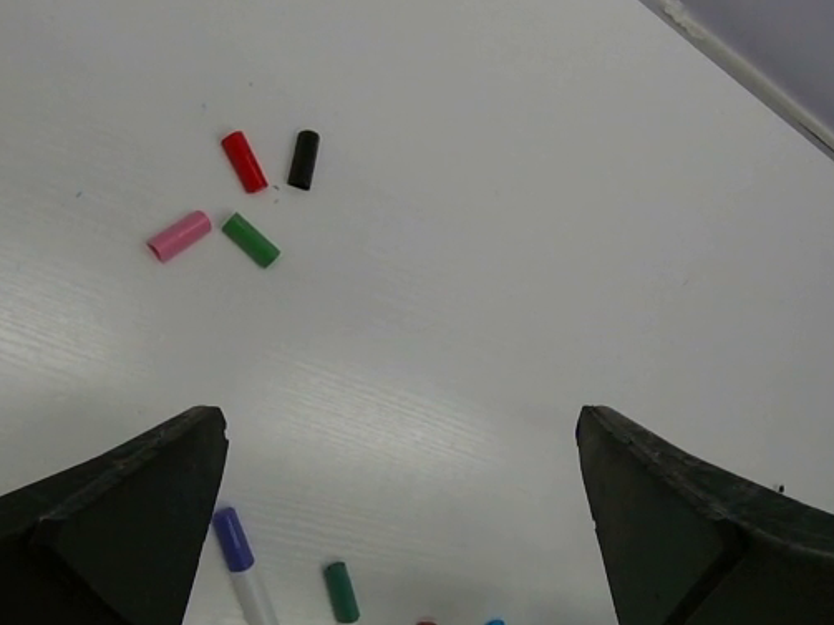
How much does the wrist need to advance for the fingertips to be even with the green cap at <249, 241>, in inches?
Around 6.7 inches.
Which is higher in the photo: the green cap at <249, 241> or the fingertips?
The green cap at <249, 241>.
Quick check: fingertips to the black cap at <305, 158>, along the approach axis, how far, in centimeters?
Around 21.7 centimeters.
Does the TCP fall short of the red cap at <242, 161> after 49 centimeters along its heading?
No.
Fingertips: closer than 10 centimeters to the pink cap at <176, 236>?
No.
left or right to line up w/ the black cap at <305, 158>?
Left.
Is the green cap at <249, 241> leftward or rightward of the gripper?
Left.
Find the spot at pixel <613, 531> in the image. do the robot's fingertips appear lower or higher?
Higher.
